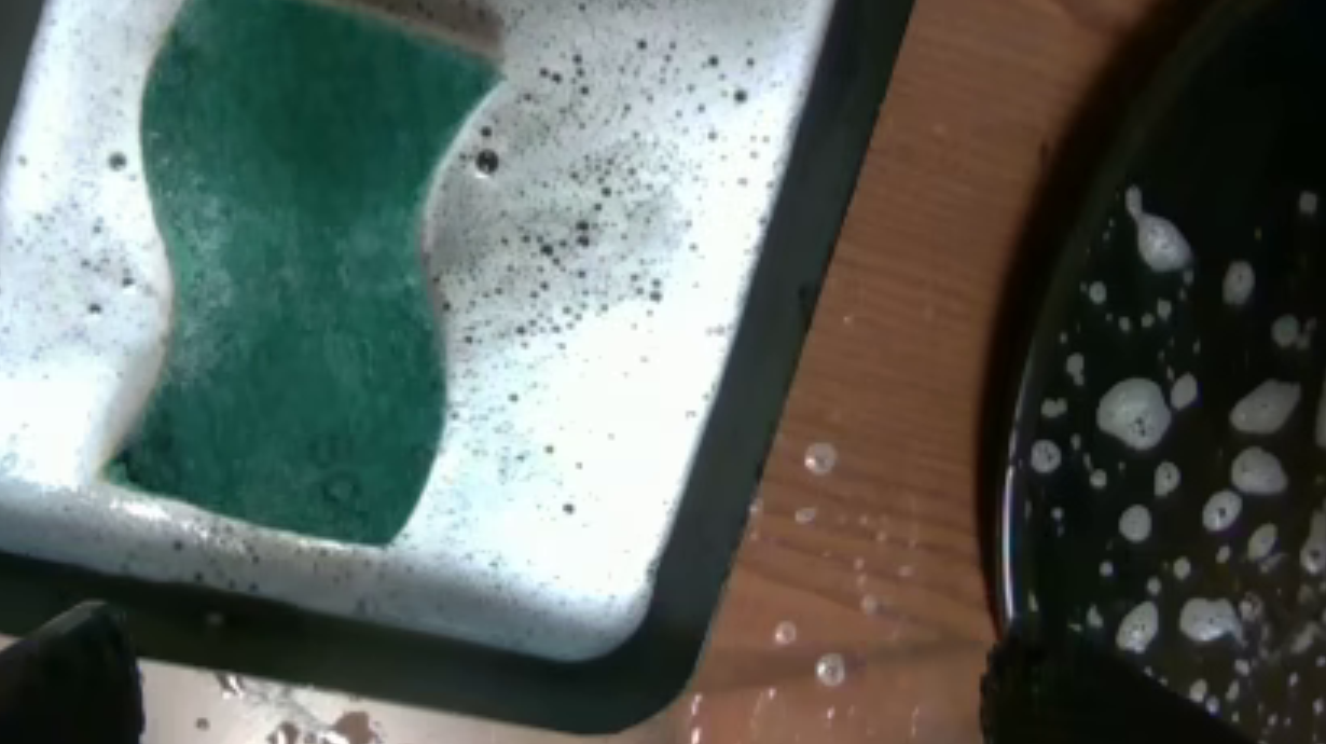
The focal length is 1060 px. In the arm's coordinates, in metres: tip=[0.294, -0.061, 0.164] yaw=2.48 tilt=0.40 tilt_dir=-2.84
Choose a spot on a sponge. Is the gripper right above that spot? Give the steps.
Sponge: pixel (299, 276)
Where the gripper would land: (405, 367)
Offset right in the picture ≈ -0.022 m
Offset up in the picture ≈ 0.020 m
Picture right, in the arm's axes = (cos(yaw), sin(yaw)) = (cos(2.48), sin(2.48)) = (-0.789, 0.614)
Picture up, in the arm's axes = (-sin(yaw), cos(yaw)) = (-0.614, -0.789)
Move = offset right × picture right + offset up × picture up = -0.022 × (-0.789, 0.614) + 0.020 × (-0.614, -0.789) = (0.005, -0.029) m
Goal = tip + move = (0.294, -0.061) + (0.005, -0.029) = (0.299, -0.090) m
Distance to move = √(0.005² + (-0.029)²) = 0.029 m
Lined up (within 0.02 m)? 0.029 ≥ 0.02, so no
